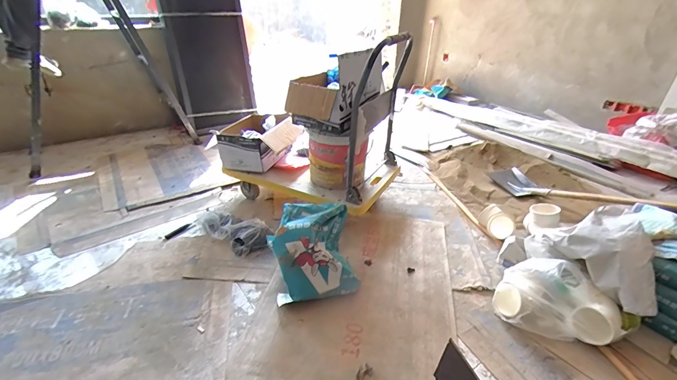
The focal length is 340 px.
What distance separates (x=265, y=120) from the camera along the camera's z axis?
1923mm

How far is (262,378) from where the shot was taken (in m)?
1.029

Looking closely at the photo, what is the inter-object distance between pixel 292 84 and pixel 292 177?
531 millimetres

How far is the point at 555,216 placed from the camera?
1.503 m

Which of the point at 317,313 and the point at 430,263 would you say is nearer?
the point at 317,313

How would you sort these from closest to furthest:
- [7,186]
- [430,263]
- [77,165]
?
1. [430,263]
2. [7,186]
3. [77,165]

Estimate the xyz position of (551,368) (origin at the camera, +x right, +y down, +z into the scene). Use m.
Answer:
(0.662, 0.557, 1.072)

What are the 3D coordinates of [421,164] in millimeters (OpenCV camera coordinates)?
(555, -171, 2311)

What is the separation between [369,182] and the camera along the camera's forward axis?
68.59 inches

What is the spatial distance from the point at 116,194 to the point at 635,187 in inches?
119.45

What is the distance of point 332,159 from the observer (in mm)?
1596

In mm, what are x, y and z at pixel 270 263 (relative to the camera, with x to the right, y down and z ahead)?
(-289, 310, 1454)

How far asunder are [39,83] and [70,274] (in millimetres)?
1447

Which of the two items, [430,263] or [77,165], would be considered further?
[77,165]

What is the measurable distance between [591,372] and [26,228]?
2359 mm

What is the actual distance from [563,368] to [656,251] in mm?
484

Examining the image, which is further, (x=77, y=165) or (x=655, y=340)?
(x=77, y=165)

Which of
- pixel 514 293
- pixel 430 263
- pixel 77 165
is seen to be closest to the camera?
pixel 514 293

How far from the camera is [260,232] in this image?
1530mm

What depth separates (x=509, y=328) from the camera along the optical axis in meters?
1.206

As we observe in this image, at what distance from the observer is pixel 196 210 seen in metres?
1.817

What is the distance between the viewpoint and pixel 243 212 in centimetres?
181.9

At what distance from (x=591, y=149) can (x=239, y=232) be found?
7.825 ft
